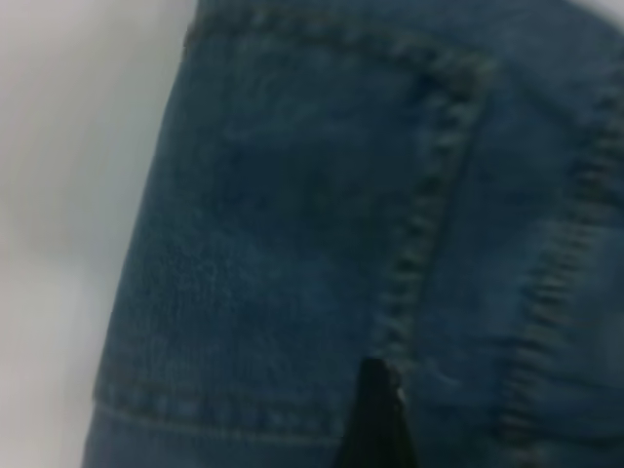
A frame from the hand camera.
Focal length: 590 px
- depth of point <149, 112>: 23.5 cm
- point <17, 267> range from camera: 23.2 cm
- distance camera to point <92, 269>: 23.5 cm
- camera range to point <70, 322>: 23.4 cm
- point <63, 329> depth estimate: 23.4 cm
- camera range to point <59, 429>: 23.5 cm
